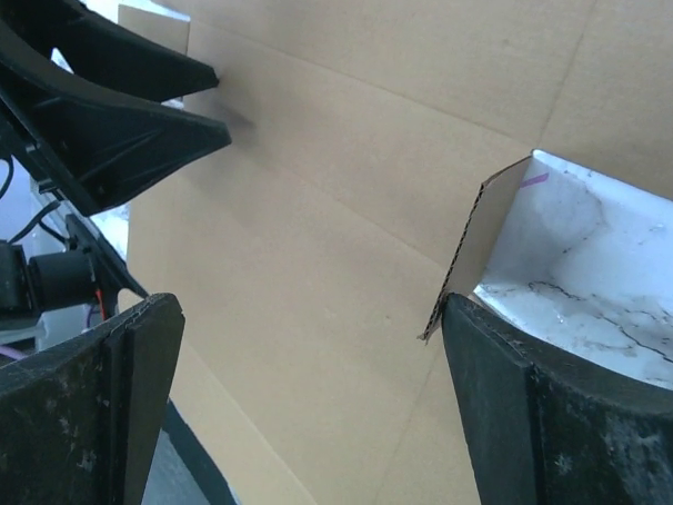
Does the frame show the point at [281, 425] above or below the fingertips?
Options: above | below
below

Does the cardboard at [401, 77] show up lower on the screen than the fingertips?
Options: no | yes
no

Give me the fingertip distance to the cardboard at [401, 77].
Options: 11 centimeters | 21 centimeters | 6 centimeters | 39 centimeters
11 centimeters

